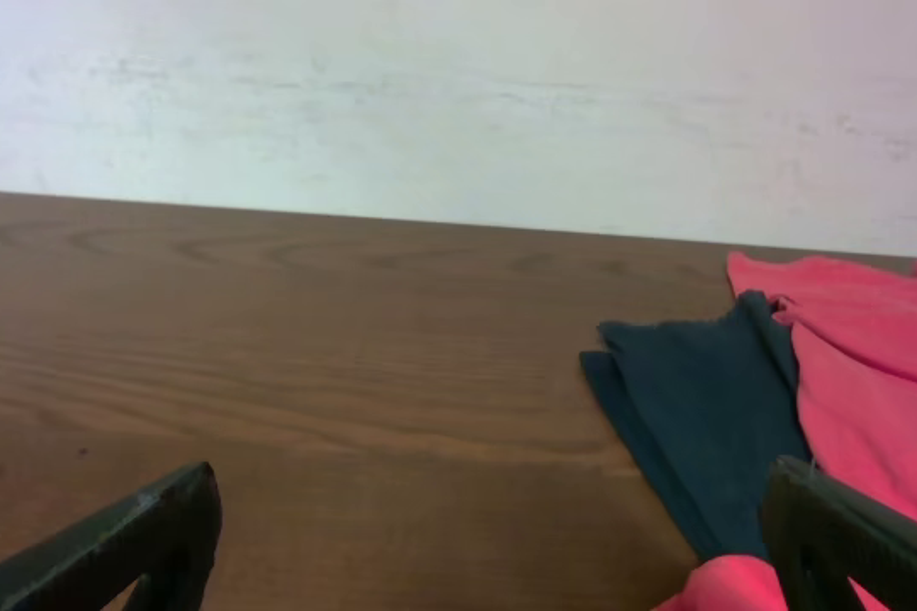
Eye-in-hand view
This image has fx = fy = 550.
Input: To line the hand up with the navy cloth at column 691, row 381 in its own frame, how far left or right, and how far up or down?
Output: You'd move 5.3 inches right and 5.0 inches down.
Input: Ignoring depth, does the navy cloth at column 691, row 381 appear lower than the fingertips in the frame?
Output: No.
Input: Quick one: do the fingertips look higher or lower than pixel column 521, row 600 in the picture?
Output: The fingertips are higher in the picture.
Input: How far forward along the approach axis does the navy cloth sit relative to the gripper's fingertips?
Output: 9.4 inches ahead.
